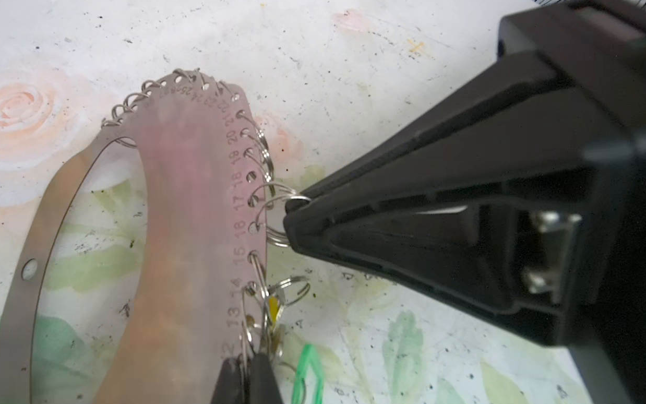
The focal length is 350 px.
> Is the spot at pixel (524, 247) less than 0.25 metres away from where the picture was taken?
yep
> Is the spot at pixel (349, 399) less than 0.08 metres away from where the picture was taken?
nope
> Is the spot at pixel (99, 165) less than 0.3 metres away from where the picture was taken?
yep
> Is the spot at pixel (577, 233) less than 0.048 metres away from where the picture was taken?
nope
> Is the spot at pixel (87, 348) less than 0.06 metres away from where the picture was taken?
nope
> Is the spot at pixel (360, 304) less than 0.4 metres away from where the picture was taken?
yep
